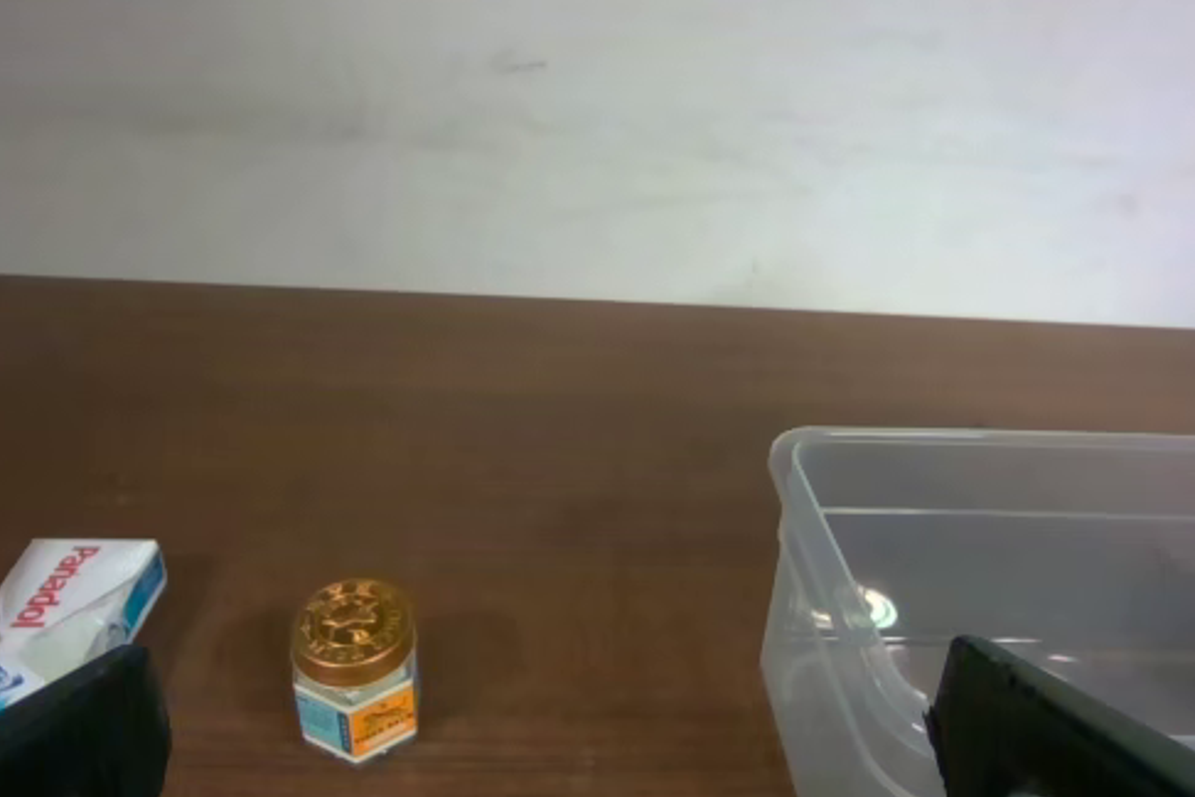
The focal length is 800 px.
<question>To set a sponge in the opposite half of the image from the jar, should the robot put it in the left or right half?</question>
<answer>right</answer>
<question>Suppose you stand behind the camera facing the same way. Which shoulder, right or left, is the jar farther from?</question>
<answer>right</answer>
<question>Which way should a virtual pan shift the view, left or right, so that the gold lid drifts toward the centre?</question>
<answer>left</answer>
